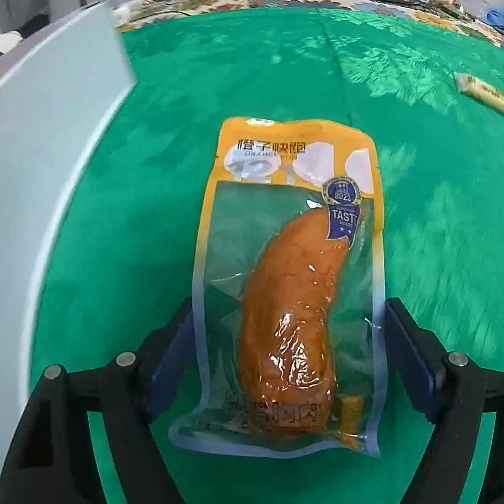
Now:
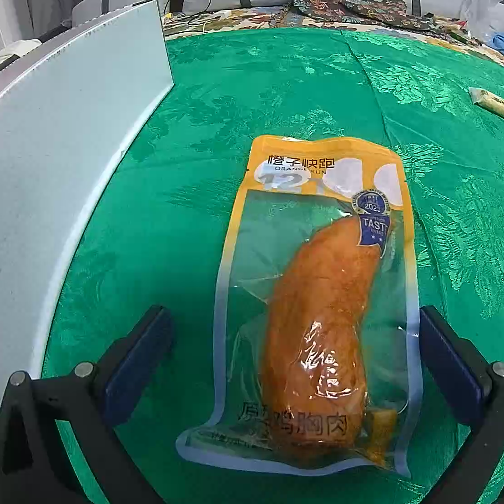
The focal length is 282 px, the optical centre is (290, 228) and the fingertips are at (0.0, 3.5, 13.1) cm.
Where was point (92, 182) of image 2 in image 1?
[64, 182]
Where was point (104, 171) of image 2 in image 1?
[74, 170]
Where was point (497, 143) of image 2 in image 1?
[482, 138]
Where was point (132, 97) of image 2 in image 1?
[94, 95]
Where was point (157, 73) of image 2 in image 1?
[114, 74]
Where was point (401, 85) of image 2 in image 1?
[377, 73]
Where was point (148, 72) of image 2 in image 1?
[106, 72]
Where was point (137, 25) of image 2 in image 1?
[92, 28]
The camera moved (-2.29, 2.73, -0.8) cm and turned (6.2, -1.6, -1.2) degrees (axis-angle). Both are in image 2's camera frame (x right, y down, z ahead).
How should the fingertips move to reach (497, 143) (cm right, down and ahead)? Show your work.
In image 1: (482, 138)
Lens distortion: too large to triangulate
Estimated depth ≈ 19.4 cm
Right of the camera ≈ 18.6 cm
Down from the camera ≈ -7.6 cm
From the fingertips = (right, down, depth) - fingertips = (18.6, -7.6, 19.4) - (0.0, 3.5, 13.1) = (18.6, -11.1, 6.3) cm
Between the fingers? no
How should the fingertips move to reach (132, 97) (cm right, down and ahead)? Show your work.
In image 1: (94, 95)
Lens distortion: too large to triangulate
Estimated depth ≈ 17.9 cm
Right of the camera ≈ -12.5 cm
Down from the camera ≈ -10.4 cm
From the fingertips = (right, down, depth) - fingertips = (-12.5, -10.4, 17.9) - (0.0, 3.5, 13.1) = (-12.5, -13.9, 4.8) cm
Between the fingers? no
